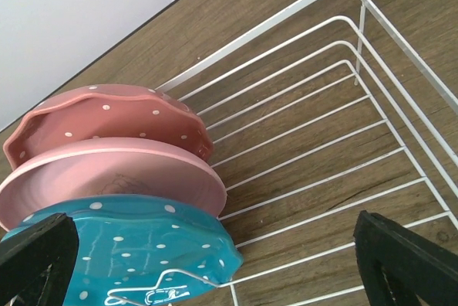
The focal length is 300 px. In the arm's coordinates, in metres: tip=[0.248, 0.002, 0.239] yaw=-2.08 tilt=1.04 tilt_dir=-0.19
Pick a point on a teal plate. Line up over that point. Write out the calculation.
Teal plate: pixel (136, 236)
Going straight down, the gripper lands at: (334, 273)
Error right in the picture ~ -0.117 m
Error up in the picture ~ 0.021 m
Picture right, in the arm's axes = (cos(yaw), sin(yaw)) = (cos(-2.08), sin(-2.08)) = (-0.487, -0.873)
Picture up, in the arm's axes = (-sin(yaw), cos(yaw)) = (0.873, -0.487)
Move = error right * picture right + error up * picture up = -0.117 * (-0.487, -0.873) + 0.021 * (0.873, -0.487) = (0.075, 0.092) m
New position = tip + move = (0.248, 0.002) + (0.075, 0.092) = (0.323, 0.094) m
Distance to move = sqrt(0.075**2 + 0.092**2) = 0.119 m
Lined up to begin with (within 0.02 m)? 0.119 >= 0.02, so no
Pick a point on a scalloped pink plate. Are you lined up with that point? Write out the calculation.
Scalloped pink plate: pixel (102, 110)
Going straight down, the gripper lands at: (334, 273)
Error right in the picture ~ -0.139 m
Error up in the picture ~ 0.119 m
Picture right, in the arm's axes = (cos(yaw), sin(yaw)) = (cos(-2.08), sin(-2.08)) = (-0.487, -0.873)
Picture up, in the arm's axes = (-sin(yaw), cos(yaw)) = (0.873, -0.487)
Move = error right * picture right + error up * picture up = -0.139 * (-0.487, -0.873) + 0.119 * (0.873, -0.487) = (0.172, 0.063) m
New position = tip + move = (0.248, 0.002) + (0.172, 0.063) = (0.420, 0.065) m
Distance to move = sqrt(0.172**2 + 0.063**2) = 0.183 m
Lined up (within 0.02 m)? 0.183 >= 0.02, so no
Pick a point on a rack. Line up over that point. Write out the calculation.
Rack: pixel (380, 88)
Going straight down, the gripper lands at: (334, 273)
Error right in the picture ~ 0.077 m
Error up in the picture ~ 0.153 m
Picture right, in the arm's axes = (cos(yaw), sin(yaw)) = (cos(-2.08), sin(-2.08)) = (-0.487, -0.873)
Picture up, in the arm's axes = (-sin(yaw), cos(yaw)) = (0.873, -0.487)
Move = error right * picture right + error up * picture up = 0.077 * (-0.487, -0.873) + 0.153 * (0.873, -0.487) = (0.096, -0.142) m
New position = tip + move = (0.248, 0.002) + (0.096, -0.142) = (0.344, -0.140) m
Distance to move = sqrt(0.096**2 + (-0.142)**2) = 0.171 m
Lined up to begin with (within 0.02 m)? 0.171 >= 0.02, so no
